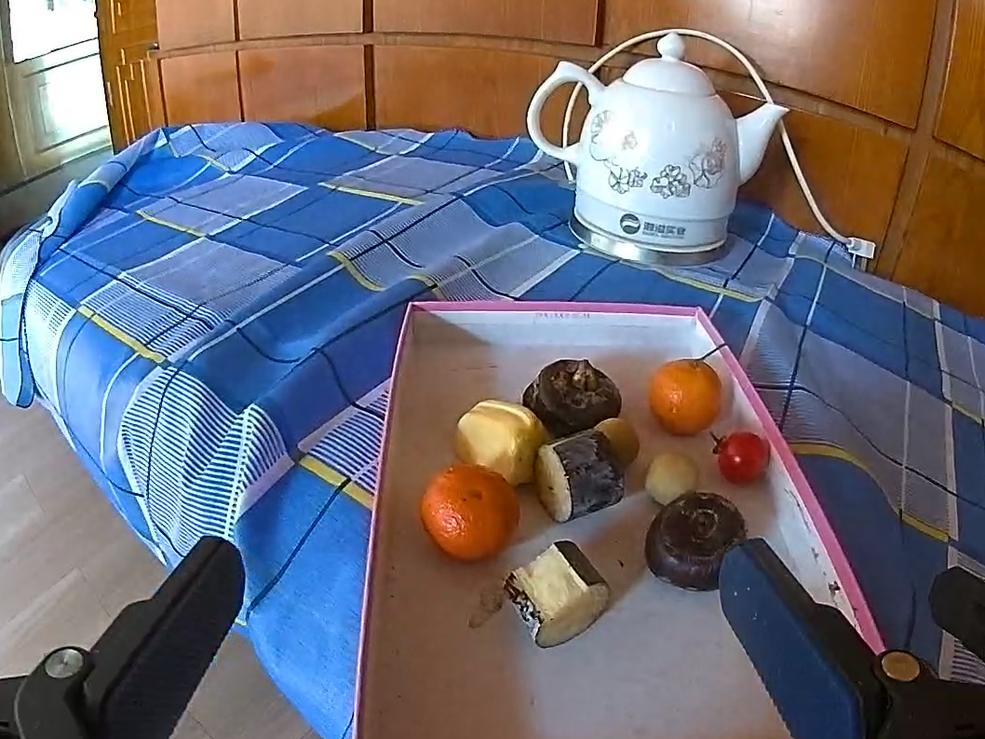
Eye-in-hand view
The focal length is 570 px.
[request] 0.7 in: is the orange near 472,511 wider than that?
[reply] Yes.
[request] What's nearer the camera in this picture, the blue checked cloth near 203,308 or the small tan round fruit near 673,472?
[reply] The small tan round fruit.
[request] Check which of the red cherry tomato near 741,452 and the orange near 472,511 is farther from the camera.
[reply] The red cherry tomato.
